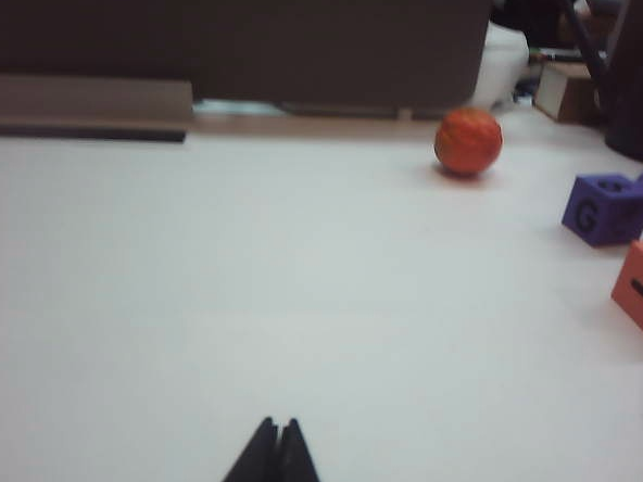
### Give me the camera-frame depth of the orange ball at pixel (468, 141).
About 22.0 inches from the camera.

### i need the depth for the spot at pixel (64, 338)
About 12.9 inches from the camera.

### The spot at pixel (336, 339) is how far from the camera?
Maybe 13.3 inches.

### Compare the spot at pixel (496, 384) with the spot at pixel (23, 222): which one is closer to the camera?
Closer: the spot at pixel (496, 384)

